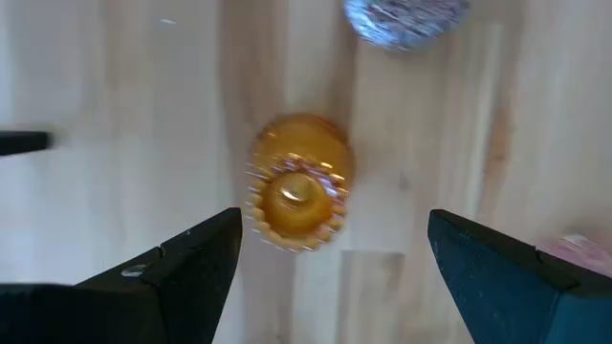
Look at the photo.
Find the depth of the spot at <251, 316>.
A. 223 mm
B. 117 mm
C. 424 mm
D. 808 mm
A.

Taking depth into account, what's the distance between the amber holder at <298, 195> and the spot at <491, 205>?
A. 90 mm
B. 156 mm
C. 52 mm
B.

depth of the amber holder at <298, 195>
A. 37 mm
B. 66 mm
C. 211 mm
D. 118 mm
D.

